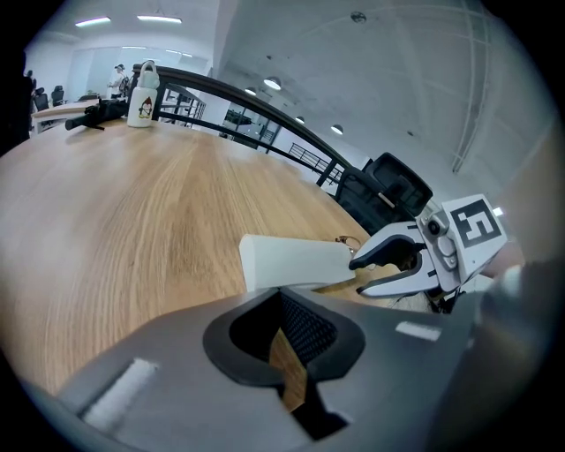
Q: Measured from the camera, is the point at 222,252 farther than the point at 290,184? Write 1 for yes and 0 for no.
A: 0
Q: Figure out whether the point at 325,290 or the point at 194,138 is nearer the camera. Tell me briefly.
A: Looks like the point at 325,290.
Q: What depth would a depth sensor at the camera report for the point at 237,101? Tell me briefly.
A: Roughly 57.5 cm.
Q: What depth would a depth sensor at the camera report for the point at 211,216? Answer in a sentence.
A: The point at 211,216 sits about 15.8 cm away.
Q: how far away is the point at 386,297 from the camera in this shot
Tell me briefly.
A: 11.8 cm, roughly.
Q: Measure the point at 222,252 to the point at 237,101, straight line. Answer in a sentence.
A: They're about 84.1 cm apart.
